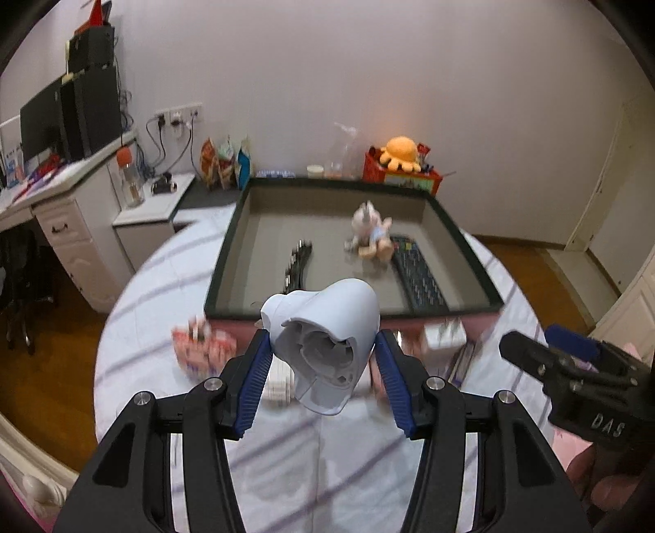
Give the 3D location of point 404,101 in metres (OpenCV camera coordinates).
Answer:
(0.391, -0.790, 0.950)

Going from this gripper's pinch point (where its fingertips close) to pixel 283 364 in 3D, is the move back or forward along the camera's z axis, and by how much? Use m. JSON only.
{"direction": "forward", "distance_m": 0.056}

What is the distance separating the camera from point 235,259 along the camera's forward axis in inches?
10.92

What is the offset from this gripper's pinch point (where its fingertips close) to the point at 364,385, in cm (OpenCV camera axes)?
(3.7, 6.3, 6.6)

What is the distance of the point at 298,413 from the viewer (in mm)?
181

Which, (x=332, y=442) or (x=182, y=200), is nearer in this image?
(x=332, y=442)

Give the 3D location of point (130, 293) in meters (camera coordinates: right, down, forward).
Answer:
(-0.232, 0.028, 0.241)

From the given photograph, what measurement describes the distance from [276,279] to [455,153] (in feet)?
4.447

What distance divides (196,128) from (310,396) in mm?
1219

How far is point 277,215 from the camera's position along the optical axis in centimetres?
36.5

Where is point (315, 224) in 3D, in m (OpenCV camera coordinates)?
(-0.009, -0.064, 0.356)

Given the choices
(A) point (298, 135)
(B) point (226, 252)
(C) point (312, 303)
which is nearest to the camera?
(C) point (312, 303)

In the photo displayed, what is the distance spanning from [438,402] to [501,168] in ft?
5.794

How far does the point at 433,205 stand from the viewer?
0.354 meters

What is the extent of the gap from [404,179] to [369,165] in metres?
0.176

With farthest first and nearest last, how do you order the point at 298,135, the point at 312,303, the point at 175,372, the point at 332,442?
the point at 298,135 > the point at 175,372 > the point at 332,442 > the point at 312,303

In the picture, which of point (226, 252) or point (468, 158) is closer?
point (226, 252)

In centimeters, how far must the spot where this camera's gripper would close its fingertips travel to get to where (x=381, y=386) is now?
9.4

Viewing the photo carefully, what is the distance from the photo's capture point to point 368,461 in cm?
15.5

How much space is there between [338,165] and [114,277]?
1.112 metres

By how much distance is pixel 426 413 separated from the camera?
0.064 meters

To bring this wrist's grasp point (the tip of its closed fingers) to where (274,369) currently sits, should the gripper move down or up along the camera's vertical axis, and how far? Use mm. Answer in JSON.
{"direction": "down", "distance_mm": 42}

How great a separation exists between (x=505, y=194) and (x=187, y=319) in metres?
1.932

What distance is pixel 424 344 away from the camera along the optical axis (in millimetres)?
196

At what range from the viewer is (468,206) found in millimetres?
1431

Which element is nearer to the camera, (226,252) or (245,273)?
(226,252)

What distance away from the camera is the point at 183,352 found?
0.170 meters
